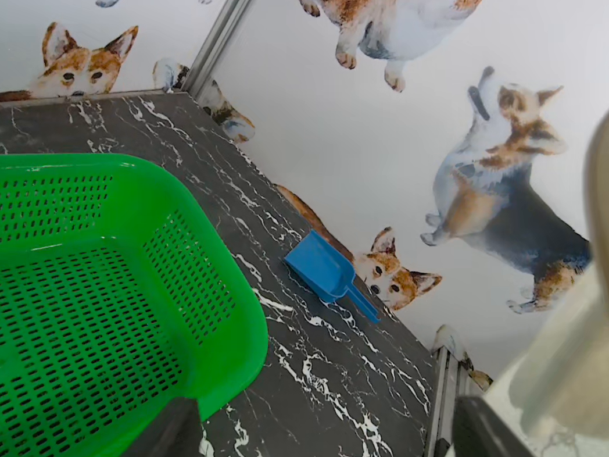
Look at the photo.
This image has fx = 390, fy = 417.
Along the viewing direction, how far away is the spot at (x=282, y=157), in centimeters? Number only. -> 81.8
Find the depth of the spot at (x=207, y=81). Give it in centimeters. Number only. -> 82.9
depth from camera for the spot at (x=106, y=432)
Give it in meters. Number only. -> 0.364
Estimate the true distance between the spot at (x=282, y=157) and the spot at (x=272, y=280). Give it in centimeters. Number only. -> 29.7
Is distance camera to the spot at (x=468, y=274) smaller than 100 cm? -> yes
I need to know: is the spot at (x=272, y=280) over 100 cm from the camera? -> no
